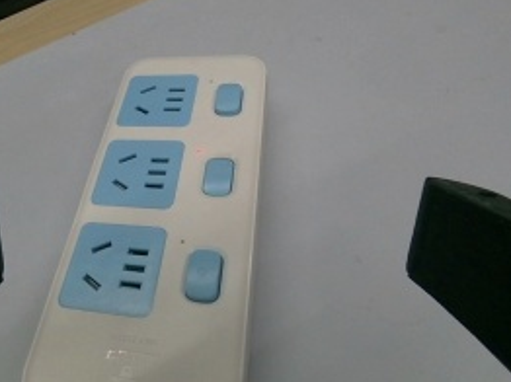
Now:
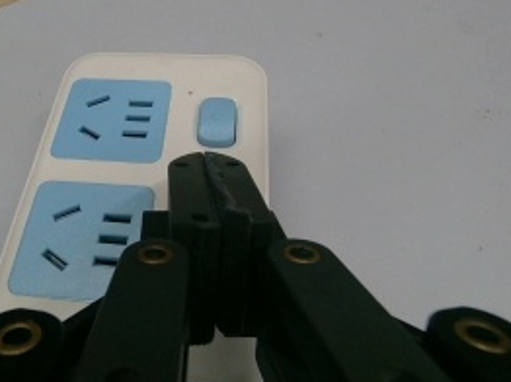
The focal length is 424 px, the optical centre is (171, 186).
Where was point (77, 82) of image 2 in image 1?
[133, 79]
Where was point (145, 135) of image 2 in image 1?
[179, 109]
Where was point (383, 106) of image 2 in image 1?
[364, 89]
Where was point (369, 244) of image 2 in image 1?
[343, 185]
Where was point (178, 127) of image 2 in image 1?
[202, 103]
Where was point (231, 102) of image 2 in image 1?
[238, 86]
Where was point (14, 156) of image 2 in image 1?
[89, 134]
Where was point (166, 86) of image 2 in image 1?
[194, 78]
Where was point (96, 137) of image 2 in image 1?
[146, 112]
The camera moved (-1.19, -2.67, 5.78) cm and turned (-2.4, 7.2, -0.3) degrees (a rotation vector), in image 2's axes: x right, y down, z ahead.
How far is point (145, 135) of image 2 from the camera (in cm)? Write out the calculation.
Match in image 1: (179, 109)
Lens distortion: small
Without the rotation = (179, 109) rotated by (2.4, -7.2, 0.3) degrees = (126, 90)
Disparity in y = 90 − 135 = -45 px
Pixels from centre = 90 − 186 = -96 px
Depth = (focal length × move down − pixels from centre × move ahead) / disparity = (424 × (-2.67) − (-96) × 5.78) / (-45) = (-1132.08 − (-554.88)) / (-45) = -577.2 / (-45) = 12.8 cm
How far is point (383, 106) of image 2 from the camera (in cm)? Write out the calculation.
Match in image 1: (364, 89)
Lens distortion: small
Without the rotation = (364, 89) rotated by (2.4, -7.2, 0.3) degrees = (305, 76)
Disparity in x = 305 − 383 = -78 px
Pixels from centre = 305 − 171 = 134 px
Depth = (focal length × move right − pixels from centre × move ahead) / disparity = (424 × (-1.19) − 134 × 5.78) / (-78) = (-504.56 − 774.52) / (-78) = -1279.08 / (-78) = 16.4 cm
